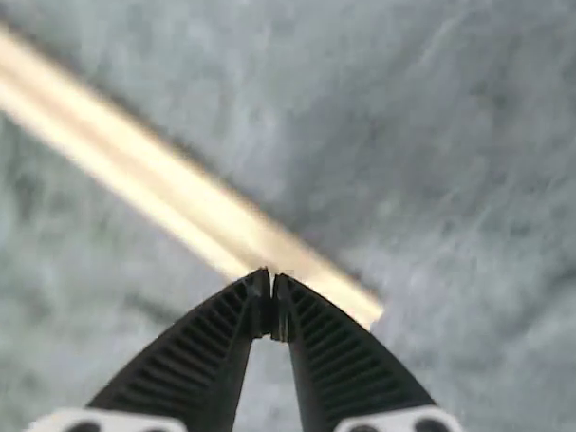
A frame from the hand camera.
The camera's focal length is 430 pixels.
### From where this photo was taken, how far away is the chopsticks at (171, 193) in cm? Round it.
12 cm

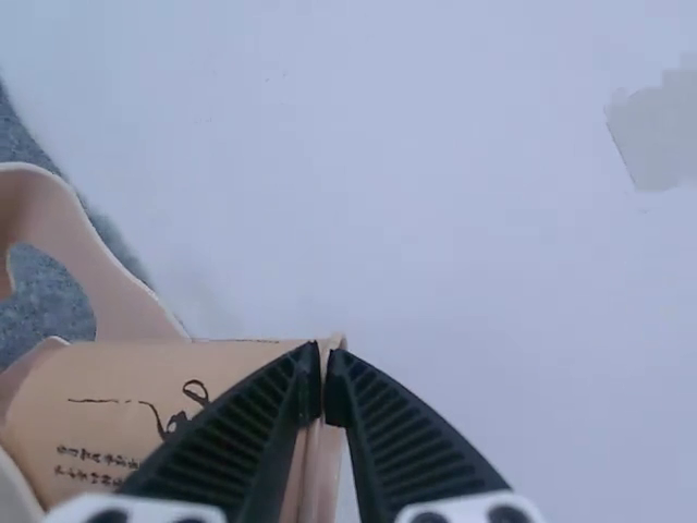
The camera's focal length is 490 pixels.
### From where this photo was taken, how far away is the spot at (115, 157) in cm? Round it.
39 cm

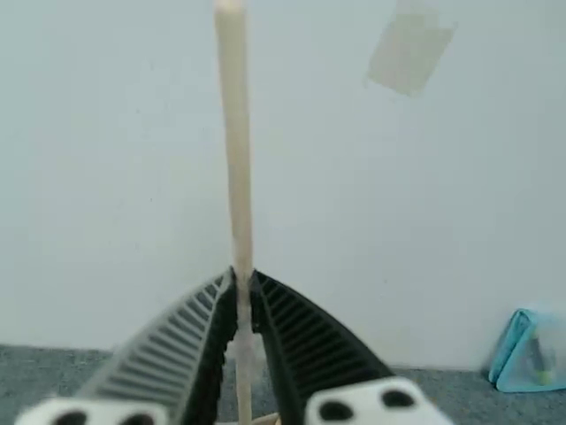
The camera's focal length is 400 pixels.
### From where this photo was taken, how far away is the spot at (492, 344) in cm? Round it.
55 cm

